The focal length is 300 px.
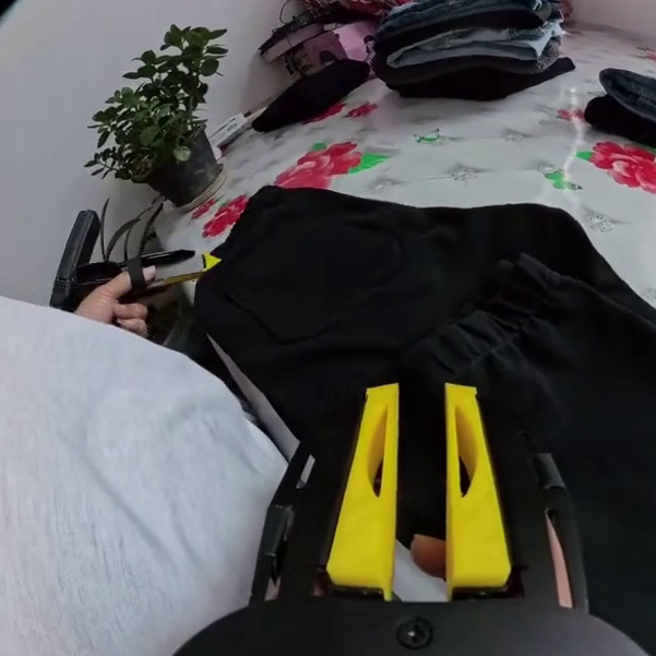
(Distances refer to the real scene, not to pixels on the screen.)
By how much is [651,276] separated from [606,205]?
0.115 meters

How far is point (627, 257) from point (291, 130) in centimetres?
87.1

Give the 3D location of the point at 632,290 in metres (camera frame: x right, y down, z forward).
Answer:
(0.261, -0.051, 0.184)

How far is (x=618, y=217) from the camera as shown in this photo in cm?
23.7

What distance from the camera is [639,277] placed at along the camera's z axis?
19.5 centimetres

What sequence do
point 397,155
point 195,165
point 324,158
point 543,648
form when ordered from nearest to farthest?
point 543,648 → point 397,155 → point 324,158 → point 195,165

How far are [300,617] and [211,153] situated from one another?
96.5cm

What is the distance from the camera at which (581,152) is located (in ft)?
1.033

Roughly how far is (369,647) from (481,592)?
0.028m

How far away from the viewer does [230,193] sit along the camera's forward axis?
2.413 ft

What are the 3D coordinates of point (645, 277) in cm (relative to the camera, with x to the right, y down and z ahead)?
(29.5, -7.1, 19.1)

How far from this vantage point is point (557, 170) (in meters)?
0.314

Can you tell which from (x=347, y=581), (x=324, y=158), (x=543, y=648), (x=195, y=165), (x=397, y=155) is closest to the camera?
(x=543, y=648)

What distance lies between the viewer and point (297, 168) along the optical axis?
619 mm

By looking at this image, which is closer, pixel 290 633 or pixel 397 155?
pixel 290 633

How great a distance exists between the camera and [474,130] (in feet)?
1.440

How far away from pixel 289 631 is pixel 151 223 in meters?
1.301

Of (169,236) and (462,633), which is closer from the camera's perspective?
(462,633)

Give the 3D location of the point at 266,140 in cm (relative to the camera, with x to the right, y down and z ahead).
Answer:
(-20.8, -56.9, 87.0)

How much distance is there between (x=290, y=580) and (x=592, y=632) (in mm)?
63

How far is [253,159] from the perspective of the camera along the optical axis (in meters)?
0.807

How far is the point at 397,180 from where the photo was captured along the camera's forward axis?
1.421 feet
